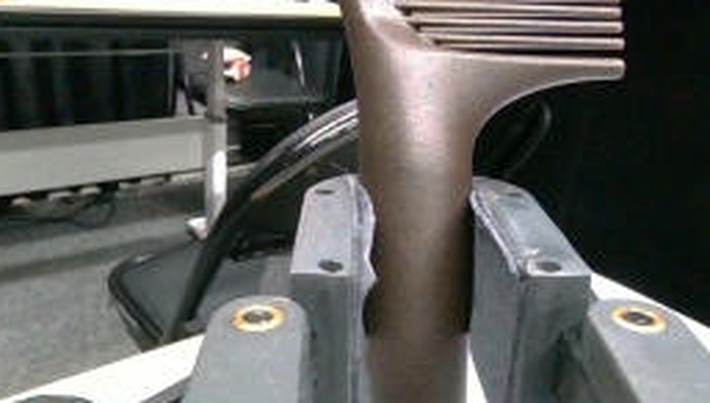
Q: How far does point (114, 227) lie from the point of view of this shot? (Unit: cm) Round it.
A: 188 centimetres, roughly.
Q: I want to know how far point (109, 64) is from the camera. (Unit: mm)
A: Estimated at 1801 millimetres.
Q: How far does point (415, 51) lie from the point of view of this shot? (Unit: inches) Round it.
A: It's 4 inches away.
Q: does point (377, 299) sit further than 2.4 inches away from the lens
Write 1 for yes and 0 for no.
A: 1
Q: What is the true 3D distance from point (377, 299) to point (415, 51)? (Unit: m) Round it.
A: Best guess: 0.04 metres.
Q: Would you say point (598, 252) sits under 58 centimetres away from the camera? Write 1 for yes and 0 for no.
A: 0
